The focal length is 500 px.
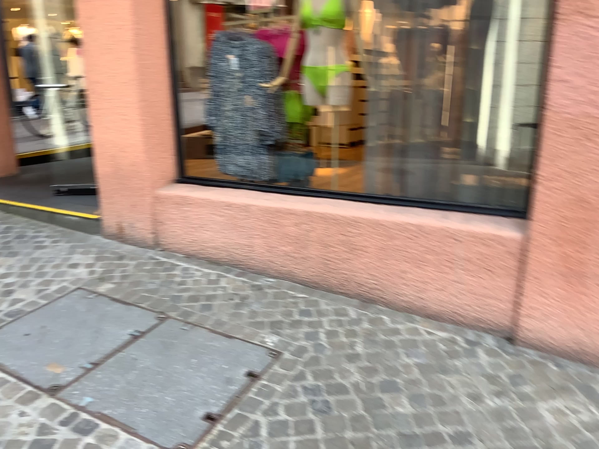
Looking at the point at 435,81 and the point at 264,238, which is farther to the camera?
the point at 264,238

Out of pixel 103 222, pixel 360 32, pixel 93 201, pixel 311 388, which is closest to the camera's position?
pixel 311 388

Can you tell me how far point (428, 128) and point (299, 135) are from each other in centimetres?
135

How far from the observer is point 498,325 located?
2.50 m

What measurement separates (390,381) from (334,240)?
93 centimetres

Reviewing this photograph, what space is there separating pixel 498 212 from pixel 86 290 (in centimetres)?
238

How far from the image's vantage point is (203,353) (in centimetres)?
237

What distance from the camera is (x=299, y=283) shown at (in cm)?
304

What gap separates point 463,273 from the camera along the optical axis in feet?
8.32

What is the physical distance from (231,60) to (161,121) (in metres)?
0.68

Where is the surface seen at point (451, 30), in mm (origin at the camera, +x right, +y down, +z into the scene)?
(853, -1055, 2695)

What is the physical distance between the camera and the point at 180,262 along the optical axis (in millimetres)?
3352

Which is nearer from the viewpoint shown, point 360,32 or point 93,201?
point 360,32

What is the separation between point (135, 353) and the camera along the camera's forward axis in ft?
7.75

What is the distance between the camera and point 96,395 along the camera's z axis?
208cm

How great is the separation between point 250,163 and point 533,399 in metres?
2.32

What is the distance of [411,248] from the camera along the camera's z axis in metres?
2.64

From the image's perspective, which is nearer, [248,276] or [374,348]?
[374,348]

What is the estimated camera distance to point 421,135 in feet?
9.47

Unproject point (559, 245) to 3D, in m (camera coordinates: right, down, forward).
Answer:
(1.19, 0.09, 2.23)

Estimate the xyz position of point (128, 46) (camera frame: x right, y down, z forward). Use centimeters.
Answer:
(-106, -114, 319)

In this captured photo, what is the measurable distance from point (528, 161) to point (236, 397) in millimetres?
1928

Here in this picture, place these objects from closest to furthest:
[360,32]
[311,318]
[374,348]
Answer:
1. [374,348]
2. [311,318]
3. [360,32]
